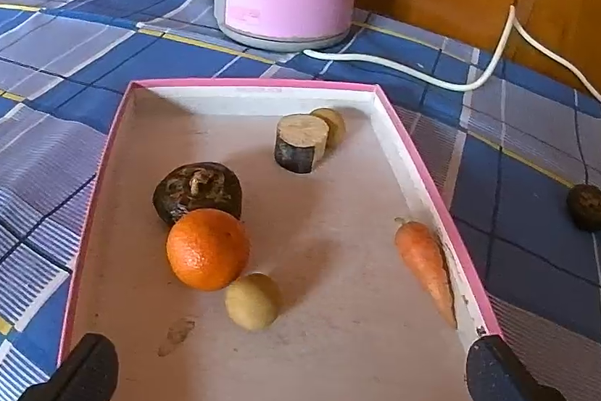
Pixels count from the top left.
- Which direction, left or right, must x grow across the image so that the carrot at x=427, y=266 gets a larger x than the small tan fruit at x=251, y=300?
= right
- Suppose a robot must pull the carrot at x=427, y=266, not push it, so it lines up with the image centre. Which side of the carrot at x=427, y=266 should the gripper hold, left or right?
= left
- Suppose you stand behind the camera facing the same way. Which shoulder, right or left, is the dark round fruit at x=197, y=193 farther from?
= right
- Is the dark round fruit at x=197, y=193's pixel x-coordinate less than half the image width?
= yes
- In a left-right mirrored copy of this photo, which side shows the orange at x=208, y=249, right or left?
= right
